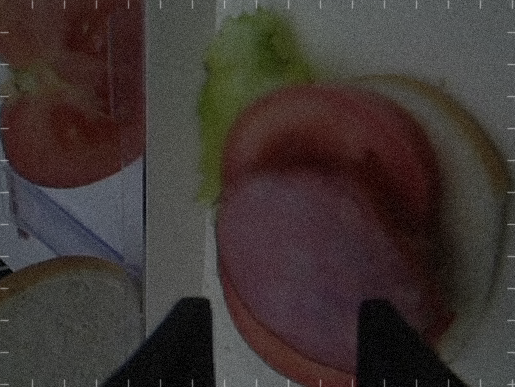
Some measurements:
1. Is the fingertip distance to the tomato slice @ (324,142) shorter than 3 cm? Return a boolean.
false
